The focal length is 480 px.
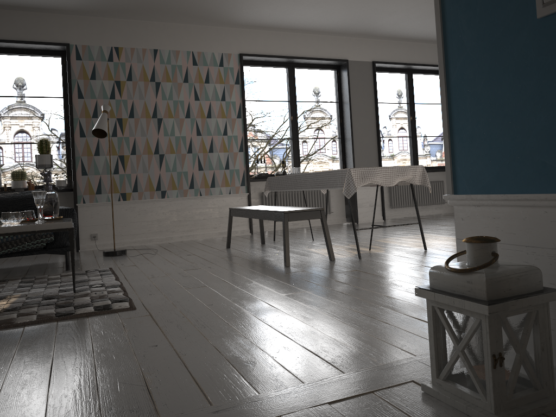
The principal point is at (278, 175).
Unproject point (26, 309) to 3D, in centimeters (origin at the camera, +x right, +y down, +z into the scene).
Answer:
(-150, 79, 285)

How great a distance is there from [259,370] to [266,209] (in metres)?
2.70

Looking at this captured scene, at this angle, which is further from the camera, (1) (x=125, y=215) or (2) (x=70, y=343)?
(1) (x=125, y=215)

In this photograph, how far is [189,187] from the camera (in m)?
6.61

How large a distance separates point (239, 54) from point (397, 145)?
40687 millimetres

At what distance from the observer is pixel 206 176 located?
6.72 m

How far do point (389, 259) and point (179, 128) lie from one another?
3682mm

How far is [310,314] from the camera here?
247 cm

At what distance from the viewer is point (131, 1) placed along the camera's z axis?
5808mm

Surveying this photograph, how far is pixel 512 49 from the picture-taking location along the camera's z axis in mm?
1553

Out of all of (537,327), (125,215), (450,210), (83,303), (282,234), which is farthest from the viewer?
(450,210)

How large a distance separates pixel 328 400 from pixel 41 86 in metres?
37.3

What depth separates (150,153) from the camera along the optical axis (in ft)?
21.1

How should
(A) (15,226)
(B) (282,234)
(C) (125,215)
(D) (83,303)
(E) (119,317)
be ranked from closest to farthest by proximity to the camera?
(E) (119,317)
(D) (83,303)
(A) (15,226)
(C) (125,215)
(B) (282,234)

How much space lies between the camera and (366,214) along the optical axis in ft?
25.3

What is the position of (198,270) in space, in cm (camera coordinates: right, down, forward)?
(-67, 80, 407)

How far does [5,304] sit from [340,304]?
2.11 m

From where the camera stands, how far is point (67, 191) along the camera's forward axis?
6.00 meters

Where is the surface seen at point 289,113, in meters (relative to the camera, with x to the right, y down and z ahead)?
(0.18, -0.97, 7.51)

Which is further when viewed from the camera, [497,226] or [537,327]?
[497,226]

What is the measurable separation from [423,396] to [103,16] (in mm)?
6118

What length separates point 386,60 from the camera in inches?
316

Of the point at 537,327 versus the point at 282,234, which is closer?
the point at 537,327
